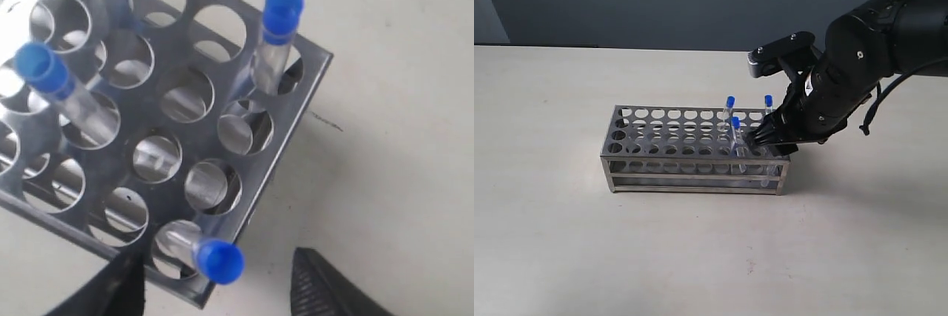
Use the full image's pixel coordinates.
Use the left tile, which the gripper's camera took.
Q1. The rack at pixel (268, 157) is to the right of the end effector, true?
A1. yes

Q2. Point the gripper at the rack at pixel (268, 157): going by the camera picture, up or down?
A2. up

